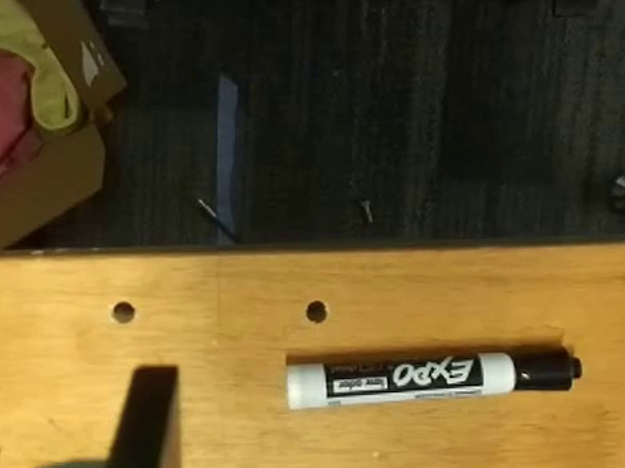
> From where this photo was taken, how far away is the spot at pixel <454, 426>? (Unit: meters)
0.416 m from the camera.
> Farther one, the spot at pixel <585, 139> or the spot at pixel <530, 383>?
Farther: the spot at pixel <585, 139>
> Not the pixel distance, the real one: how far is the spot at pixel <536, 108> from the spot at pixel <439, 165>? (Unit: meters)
That's roughly 0.145 m.
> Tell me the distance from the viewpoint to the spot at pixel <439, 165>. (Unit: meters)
1.309 m from the camera.
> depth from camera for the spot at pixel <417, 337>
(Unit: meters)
Somewhere near 0.410 m.
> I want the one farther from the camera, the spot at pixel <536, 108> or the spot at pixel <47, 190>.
the spot at pixel <536, 108>
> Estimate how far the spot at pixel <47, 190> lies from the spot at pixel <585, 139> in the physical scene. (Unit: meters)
0.700 m or so.
